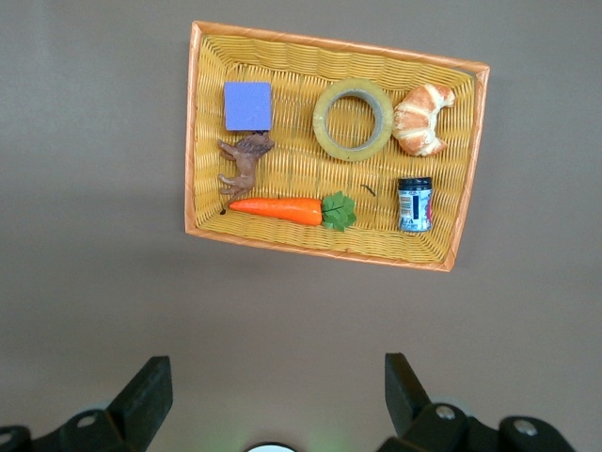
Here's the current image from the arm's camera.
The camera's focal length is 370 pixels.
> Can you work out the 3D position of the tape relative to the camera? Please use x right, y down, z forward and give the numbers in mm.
(79, -184, 482)
